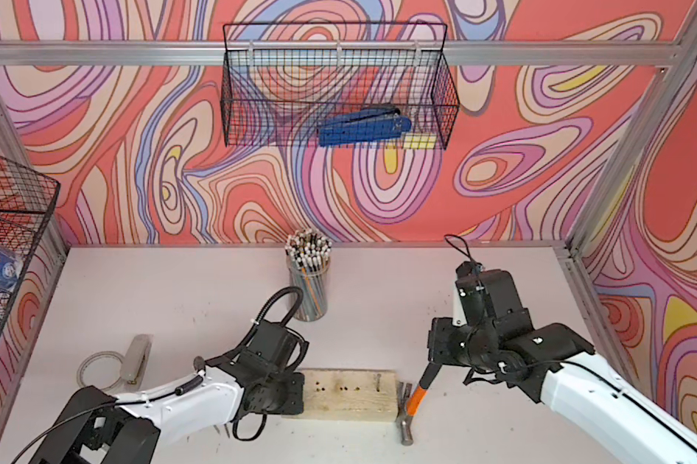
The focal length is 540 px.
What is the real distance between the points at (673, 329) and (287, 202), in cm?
77.3
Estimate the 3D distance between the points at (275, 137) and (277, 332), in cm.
48.6
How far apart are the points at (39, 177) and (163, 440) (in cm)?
53.4
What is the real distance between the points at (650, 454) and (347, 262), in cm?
84.9
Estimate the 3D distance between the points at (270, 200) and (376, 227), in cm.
25.4
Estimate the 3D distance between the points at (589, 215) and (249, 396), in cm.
92.5
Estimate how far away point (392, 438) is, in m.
0.938
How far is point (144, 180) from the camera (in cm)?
113.2
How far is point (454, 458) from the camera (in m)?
0.908
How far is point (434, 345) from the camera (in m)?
0.746
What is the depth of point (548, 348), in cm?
57.9
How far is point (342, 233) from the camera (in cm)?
125.6
